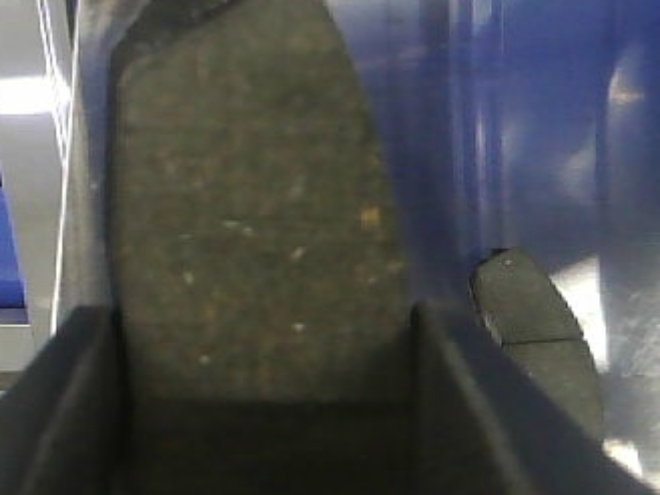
(1) Work out how far pixel column 578, row 331 is from pixel column 368, row 291.
1. 74.2 cm 2. 29.8 cm 3. 47.0 cm
Solution: 2
(2) Compare the depth of pixel column 336, row 297 and pixel column 370, row 23; which is closer to the camera?
1. pixel column 336, row 297 2. pixel column 370, row 23
Solution: 1
(3) Tell me the distance from the viewpoint to pixel column 474, row 241.
1. 26.7 cm 2. 115.6 cm 3. 70.9 cm 4. 43.5 cm
Solution: 4
(4) Give me the depth of pixel column 368, row 291.
1. 11.0 cm 2. 22.7 cm 3. 5.4 cm
Solution: 1
